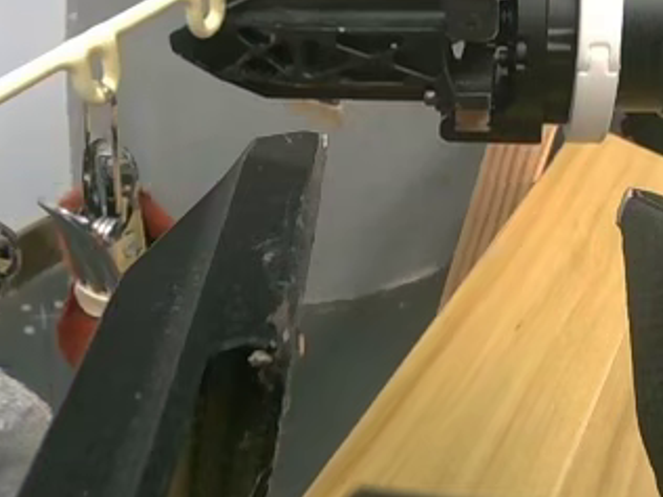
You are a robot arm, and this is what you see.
How far away does the spot at pixel [246, 254] sit from the point where this was shot?
Answer: About 7.4 centimeters
Measure the straight-line distance from the spot at pixel [248, 489] to the spot at pixel [502, 437].
Answer: About 35.8 centimeters
Guess how far the spot at pixel [502, 437] is from the lens.
Answer: About 41.0 centimeters
Figure out the depth difference between the spot at pixel [376, 89] and the closer spot at pixel [141, 340]
Answer: About 13.9 centimeters
Find the distance between the spot at pixel [248, 489] and the camera.
Answer: About 7.2 centimeters
